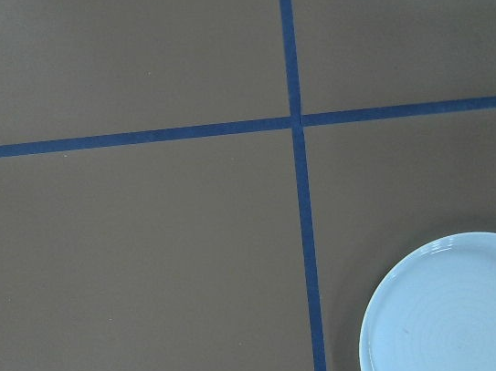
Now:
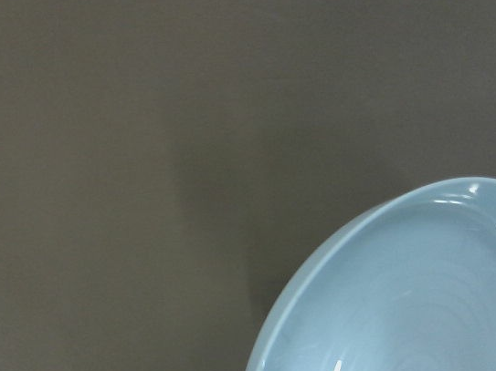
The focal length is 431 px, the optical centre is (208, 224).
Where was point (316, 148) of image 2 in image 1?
out of view
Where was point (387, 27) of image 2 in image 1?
out of view
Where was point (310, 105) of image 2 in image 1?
out of view
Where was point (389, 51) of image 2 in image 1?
out of view
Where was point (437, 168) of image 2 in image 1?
out of view
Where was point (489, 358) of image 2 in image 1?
out of view
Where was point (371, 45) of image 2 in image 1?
out of view
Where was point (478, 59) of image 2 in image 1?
out of view
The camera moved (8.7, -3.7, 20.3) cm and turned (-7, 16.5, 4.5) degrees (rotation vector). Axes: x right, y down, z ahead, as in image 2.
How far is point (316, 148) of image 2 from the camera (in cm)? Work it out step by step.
In image 1: out of view, so can't triangulate
Estimated depth ~ 20.6 cm
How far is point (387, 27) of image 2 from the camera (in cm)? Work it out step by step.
In image 1: out of view, so can't triangulate
Estimated depth ~ 20.8 cm
